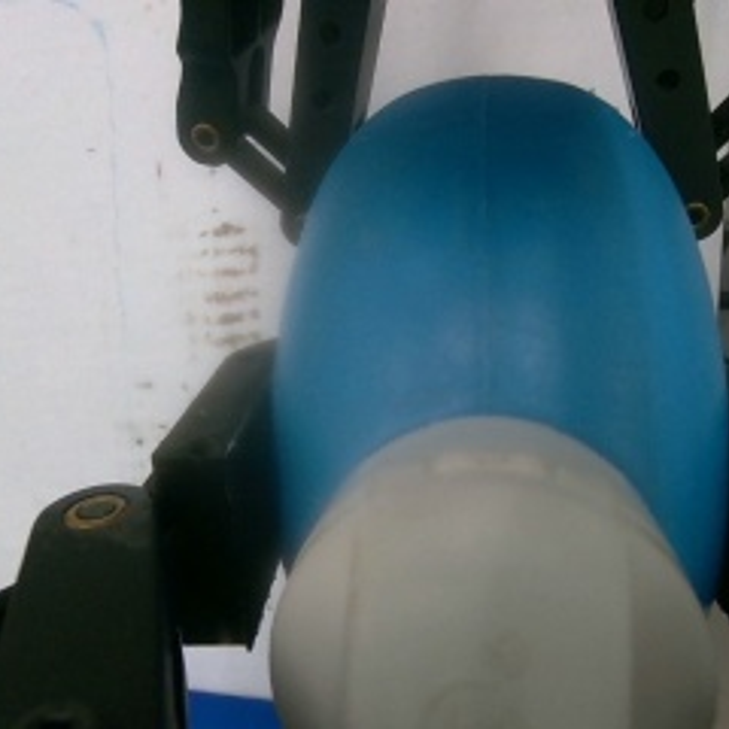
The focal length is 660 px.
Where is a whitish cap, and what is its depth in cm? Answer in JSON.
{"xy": [493, 605], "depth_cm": 5.5}
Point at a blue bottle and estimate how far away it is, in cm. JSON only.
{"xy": [499, 287], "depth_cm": 7.0}
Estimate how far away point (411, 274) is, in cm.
7.4
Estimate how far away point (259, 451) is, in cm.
8.2
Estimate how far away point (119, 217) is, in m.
0.343
